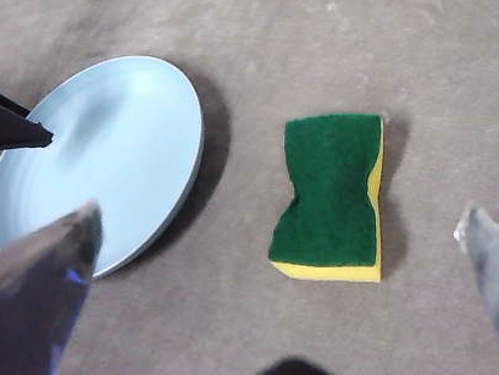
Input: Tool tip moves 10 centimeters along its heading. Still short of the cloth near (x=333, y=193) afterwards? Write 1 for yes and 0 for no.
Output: 1
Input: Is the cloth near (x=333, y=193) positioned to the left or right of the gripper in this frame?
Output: right
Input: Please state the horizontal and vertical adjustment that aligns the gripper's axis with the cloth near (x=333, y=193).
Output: right 3.0 centimeters / down 9.7 centimeters
